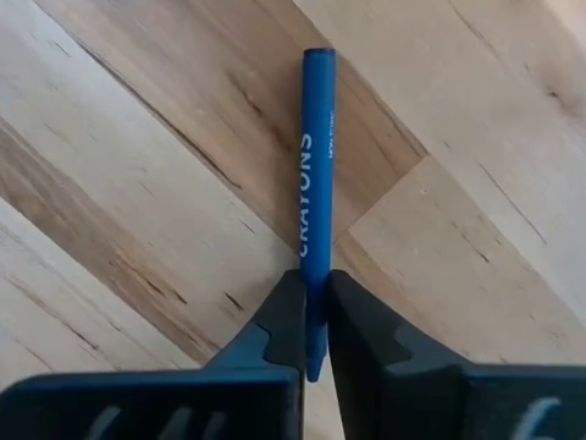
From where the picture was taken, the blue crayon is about 91 mm away.
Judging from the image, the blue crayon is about 84 mm long.
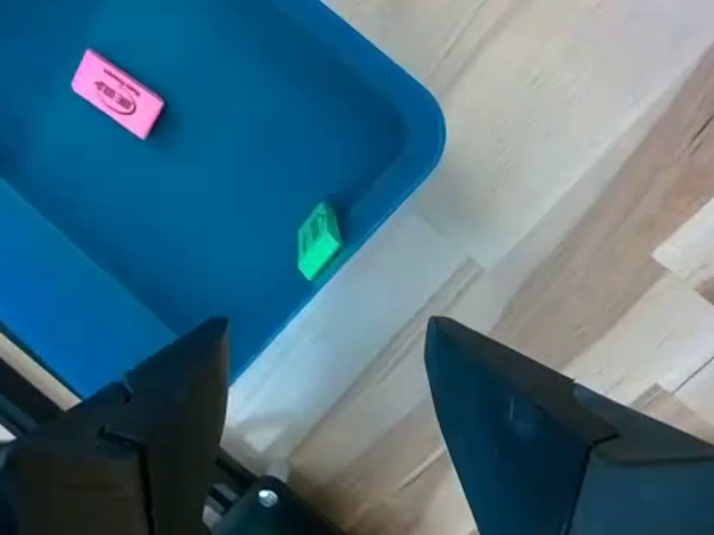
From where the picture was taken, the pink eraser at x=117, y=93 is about 248 mm away.
